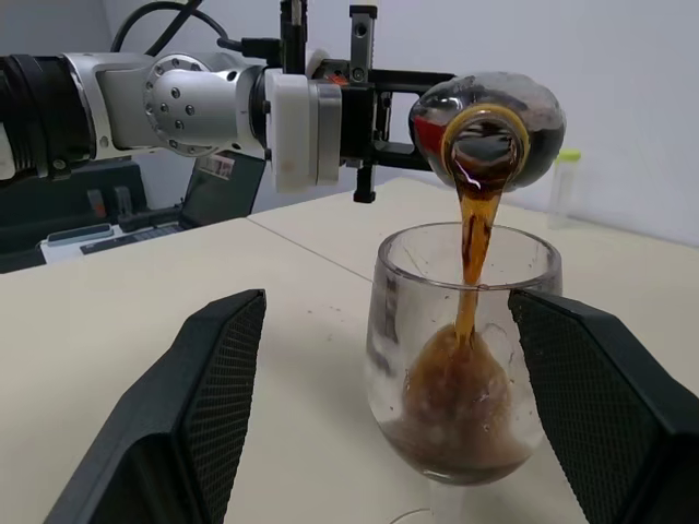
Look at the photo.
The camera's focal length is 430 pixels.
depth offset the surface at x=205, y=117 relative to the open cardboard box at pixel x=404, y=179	Not in this picture
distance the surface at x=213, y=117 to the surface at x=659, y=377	23 cm
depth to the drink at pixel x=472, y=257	15 cm
